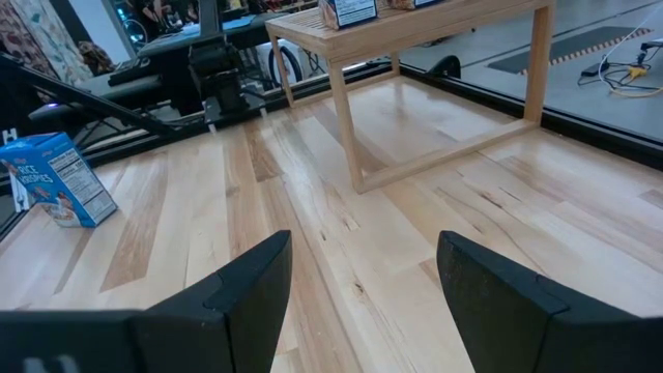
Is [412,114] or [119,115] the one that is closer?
[412,114]

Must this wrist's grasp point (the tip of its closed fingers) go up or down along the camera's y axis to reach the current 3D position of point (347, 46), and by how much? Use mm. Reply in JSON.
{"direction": "up", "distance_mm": 153}

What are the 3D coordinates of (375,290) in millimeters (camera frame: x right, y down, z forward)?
(33, 80, 261)

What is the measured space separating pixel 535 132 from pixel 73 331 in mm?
488

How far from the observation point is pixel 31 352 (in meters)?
0.036

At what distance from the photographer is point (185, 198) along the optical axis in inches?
18.55

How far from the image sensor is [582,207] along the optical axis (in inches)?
11.56

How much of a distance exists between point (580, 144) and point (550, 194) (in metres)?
0.112

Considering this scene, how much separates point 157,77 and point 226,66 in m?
0.507

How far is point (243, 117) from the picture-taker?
70.3cm

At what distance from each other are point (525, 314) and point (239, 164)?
0.504 metres

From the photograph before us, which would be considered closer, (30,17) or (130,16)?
(30,17)

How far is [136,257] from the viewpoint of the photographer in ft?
1.236

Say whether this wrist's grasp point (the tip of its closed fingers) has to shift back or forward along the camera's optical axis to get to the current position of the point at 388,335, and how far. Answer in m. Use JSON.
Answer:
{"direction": "forward", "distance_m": 0.119}

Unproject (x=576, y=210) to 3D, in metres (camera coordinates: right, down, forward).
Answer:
(0.215, 0.020, 0.292)

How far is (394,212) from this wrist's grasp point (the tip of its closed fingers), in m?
0.231

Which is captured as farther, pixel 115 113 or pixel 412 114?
pixel 115 113

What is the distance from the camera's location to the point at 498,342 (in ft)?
0.236

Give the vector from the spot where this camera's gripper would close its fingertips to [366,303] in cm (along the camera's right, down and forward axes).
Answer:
(1.4, 6.8, 14.3)

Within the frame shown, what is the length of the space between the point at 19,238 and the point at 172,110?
0.676 m

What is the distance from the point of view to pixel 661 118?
75.18 inches

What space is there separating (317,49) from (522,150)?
0.263 m

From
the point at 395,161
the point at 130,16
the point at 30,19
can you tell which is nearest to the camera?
the point at 395,161

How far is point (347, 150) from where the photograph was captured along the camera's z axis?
362mm

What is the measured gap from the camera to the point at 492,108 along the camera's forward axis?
517mm

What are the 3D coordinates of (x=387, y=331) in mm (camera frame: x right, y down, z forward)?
(38, 99, 230)

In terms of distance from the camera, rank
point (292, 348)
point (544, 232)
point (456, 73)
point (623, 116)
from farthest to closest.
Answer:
point (623, 116) → point (456, 73) → point (544, 232) → point (292, 348)
